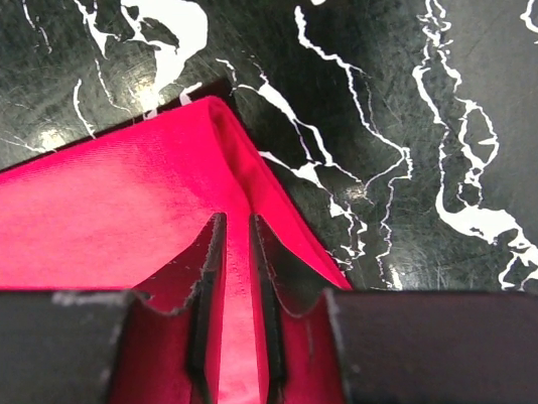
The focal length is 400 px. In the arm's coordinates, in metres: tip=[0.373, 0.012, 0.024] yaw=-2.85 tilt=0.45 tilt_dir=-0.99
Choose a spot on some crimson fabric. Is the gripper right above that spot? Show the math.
Crimson fabric: pixel (94, 215)
Where the gripper would land: (239, 211)
Offset right in the image ≈ -0.064 m
Offset up in the image ≈ -0.008 m
Image right, in the arm's axes = (cos(yaw), sin(yaw)) = (cos(-2.85), sin(-2.85)) = (-0.958, -0.287)
Image up, in the arm's axes = (-sin(yaw), cos(yaw)) = (0.287, -0.958)
Move = offset right * image right + offset up * image up = -0.064 * (-0.958, -0.287) + (-0.008) * (0.287, -0.958) = (0.059, 0.026) m
Goal = tip + move = (0.373, 0.012) + (0.059, 0.026) = (0.432, 0.038) m
Length of the move = sqrt(0.059^2 + 0.026^2) = 0.064 m
Lined up (within 0.02 m)? 0.064 >= 0.02, so no
